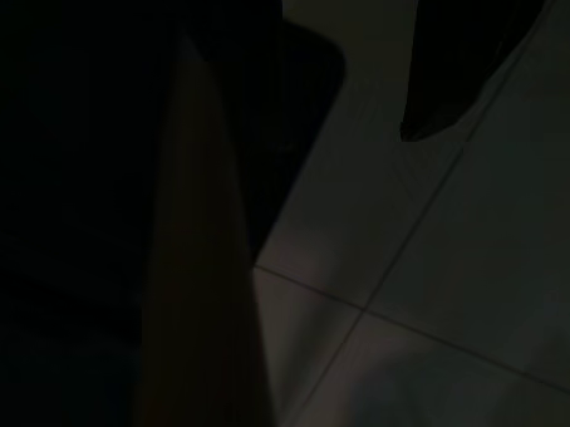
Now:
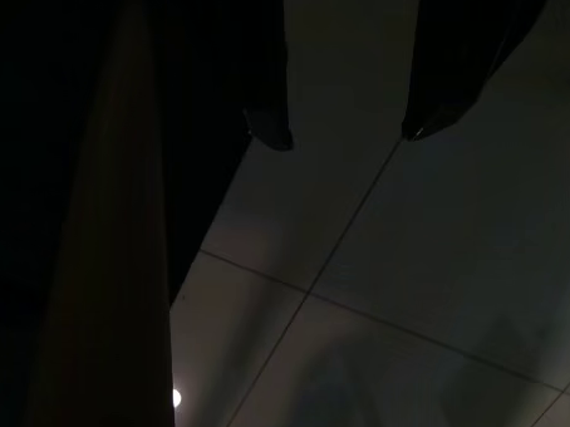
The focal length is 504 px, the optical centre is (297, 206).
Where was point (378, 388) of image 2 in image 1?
[435, 409]
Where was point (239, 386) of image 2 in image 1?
[292, 403]
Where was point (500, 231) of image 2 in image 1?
[566, 248]
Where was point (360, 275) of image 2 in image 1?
[418, 292]
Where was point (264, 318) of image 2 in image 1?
[318, 335]
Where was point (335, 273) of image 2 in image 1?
[392, 289]
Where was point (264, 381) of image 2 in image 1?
[317, 399]
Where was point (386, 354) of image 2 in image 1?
[443, 374]
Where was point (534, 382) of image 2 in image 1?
out of view
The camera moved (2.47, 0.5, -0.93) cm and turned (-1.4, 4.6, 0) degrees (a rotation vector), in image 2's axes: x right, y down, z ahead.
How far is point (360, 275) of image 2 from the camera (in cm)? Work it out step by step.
In image 1: (418, 292)
Lens distortion: small
Without the rotation = (418, 292) rotated by (1.4, -4.6, 0) degrees = (376, 278)
Shift in x = 376 - 360 = 16 px
Pixels from centre = 376 - 297 = 79 px
Depth = (focal length * move right - pixels from centre * move ahead) / shift = (504 * 2.47 - 79 * (-0.93)) / 16 = (1244.88 - (-73.47)) / 16 = 1318.35 / 16 = 82.4 cm
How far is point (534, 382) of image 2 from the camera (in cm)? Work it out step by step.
In image 1: out of view, so can't triangulate
Depth ≈ 96.0 cm
